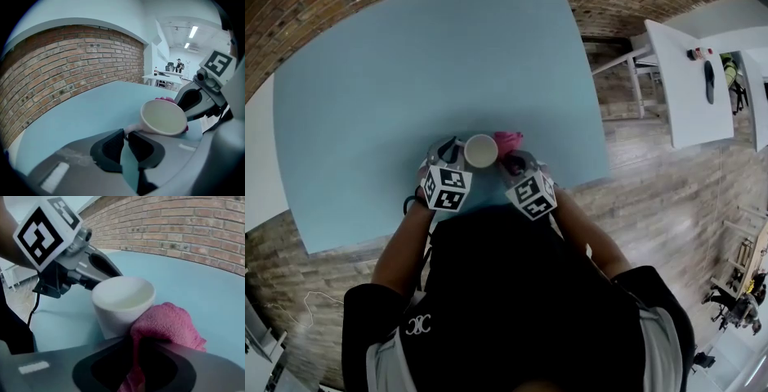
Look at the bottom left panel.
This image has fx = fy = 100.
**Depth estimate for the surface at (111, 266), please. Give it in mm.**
196

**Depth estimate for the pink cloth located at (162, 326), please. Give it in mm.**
91

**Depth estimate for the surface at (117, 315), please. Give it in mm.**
107

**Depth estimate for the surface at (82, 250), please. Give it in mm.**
150

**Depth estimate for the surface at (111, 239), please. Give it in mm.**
1053

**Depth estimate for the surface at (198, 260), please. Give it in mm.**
482

